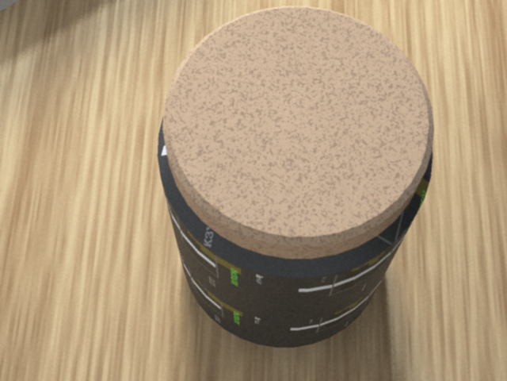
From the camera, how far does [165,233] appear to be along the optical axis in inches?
13.72

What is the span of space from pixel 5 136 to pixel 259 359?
156mm

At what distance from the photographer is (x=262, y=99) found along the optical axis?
234 millimetres

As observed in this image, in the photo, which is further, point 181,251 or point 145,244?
point 145,244

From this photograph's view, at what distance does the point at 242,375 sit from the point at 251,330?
0.029 m

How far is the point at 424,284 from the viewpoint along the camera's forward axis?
0.340m

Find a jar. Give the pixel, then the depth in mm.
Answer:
(292, 170), 225 mm

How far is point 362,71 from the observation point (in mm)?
238

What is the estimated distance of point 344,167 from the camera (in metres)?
0.226

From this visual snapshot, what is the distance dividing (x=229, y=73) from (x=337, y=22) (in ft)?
0.124

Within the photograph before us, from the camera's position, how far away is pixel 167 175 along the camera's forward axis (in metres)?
0.244

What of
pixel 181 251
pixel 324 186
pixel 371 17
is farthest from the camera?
pixel 371 17

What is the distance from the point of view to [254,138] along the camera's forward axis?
229 millimetres

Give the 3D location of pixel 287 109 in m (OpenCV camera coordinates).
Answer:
(0.010, -0.024, 0.233)

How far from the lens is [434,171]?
1.185ft

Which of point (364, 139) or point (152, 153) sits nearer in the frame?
point (364, 139)

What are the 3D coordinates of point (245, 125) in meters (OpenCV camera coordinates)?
(-0.002, -0.019, 0.231)

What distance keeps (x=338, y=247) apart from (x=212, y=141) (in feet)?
0.154
